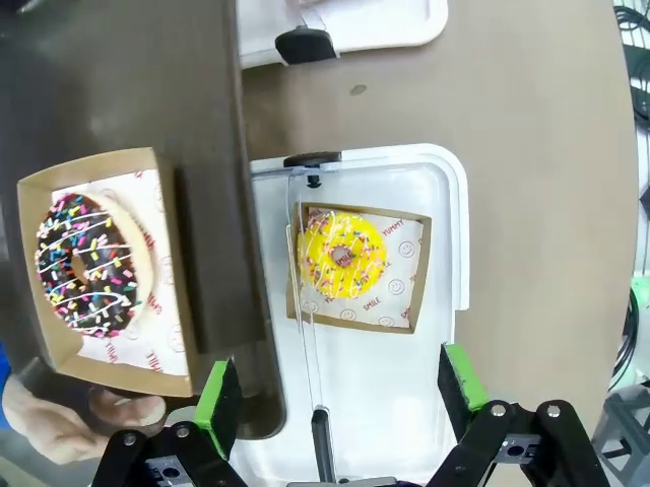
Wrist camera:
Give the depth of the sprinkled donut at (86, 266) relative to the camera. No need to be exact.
18 centimeters
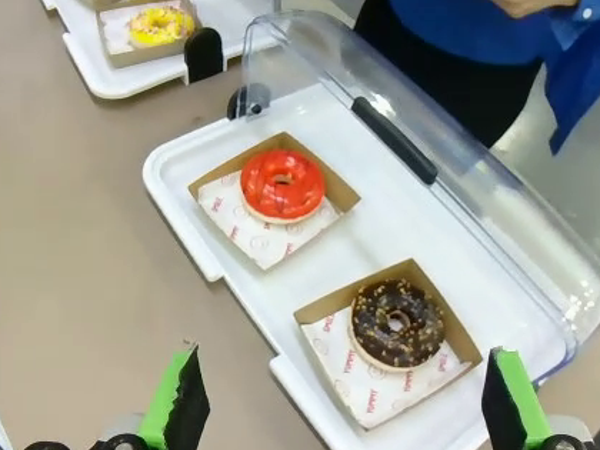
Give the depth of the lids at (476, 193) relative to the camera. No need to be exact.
38 centimeters
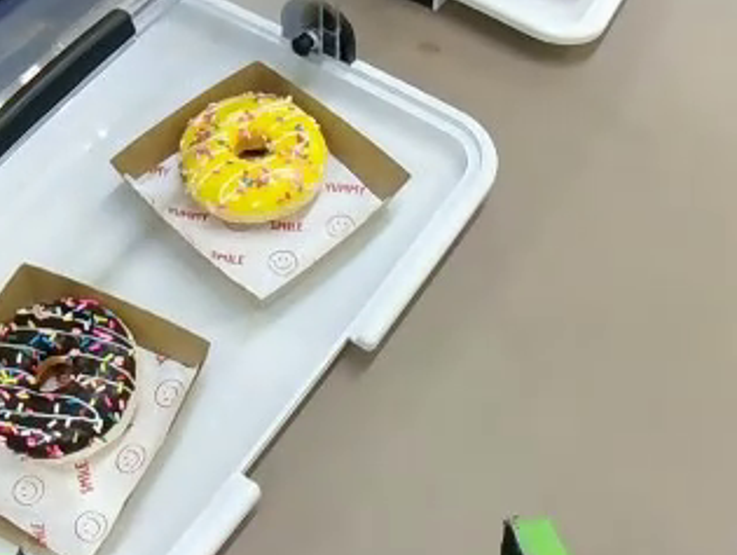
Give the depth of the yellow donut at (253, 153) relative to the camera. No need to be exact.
54 centimeters
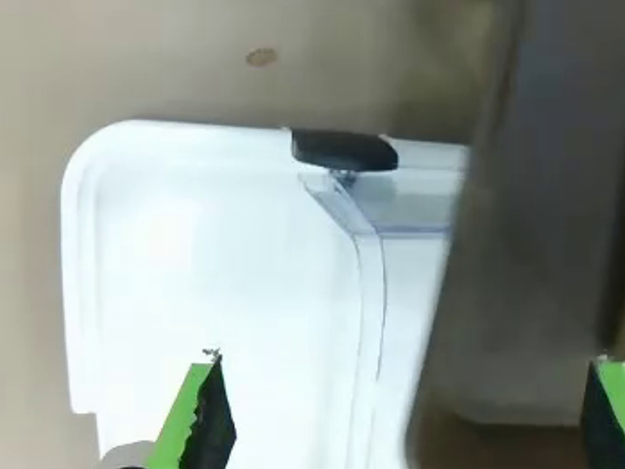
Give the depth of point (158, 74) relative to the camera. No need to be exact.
36 centimeters
